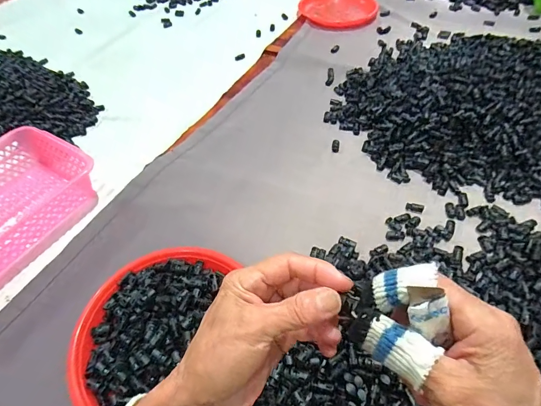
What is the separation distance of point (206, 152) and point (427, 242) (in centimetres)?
41.3

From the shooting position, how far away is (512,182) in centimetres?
62.0

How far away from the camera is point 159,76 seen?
0.890m

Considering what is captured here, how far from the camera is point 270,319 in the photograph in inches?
7.73

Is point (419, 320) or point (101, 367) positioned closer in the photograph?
point (419, 320)

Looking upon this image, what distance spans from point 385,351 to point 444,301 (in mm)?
41

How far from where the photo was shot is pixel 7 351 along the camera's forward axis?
432 mm

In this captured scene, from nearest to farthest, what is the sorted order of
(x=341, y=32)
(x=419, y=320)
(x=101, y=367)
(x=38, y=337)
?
(x=419, y=320) < (x=101, y=367) < (x=38, y=337) < (x=341, y=32)

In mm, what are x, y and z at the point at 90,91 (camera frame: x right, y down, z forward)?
(-454, -279, 829)

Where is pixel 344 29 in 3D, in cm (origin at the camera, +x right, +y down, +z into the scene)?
(20.4, -48.9, 99.7)

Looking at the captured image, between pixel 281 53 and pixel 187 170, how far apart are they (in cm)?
48.9

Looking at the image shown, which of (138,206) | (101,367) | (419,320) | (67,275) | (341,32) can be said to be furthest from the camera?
(341,32)

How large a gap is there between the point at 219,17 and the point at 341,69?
0.466m

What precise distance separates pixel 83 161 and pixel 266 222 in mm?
342

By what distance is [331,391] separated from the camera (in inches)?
15.29

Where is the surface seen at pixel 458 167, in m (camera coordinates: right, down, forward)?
(0.335, -0.062, 0.635)

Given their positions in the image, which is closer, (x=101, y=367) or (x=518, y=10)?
(x=101, y=367)

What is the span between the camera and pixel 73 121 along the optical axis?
2.431ft

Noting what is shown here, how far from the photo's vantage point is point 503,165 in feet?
2.079

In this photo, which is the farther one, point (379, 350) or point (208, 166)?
point (208, 166)

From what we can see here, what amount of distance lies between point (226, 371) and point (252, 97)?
69.2cm

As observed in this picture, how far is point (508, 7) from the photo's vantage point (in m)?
1.050

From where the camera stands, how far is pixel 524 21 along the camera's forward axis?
1.007 meters
